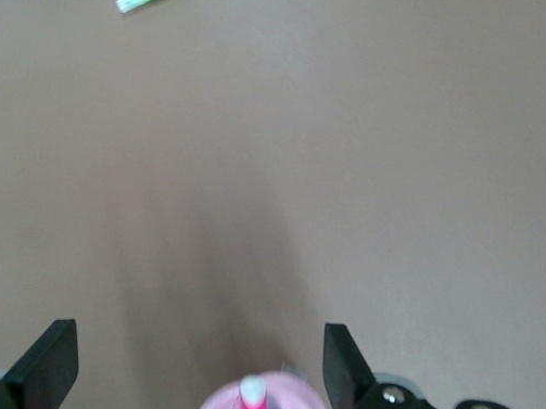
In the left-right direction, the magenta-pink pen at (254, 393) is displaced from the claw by 2 cm right.
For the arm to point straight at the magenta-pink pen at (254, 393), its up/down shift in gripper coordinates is 6 cm down.
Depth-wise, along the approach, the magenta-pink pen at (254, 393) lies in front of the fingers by 4 cm.
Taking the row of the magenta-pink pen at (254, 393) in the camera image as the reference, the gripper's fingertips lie above it.
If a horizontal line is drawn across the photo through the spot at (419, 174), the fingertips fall below it.
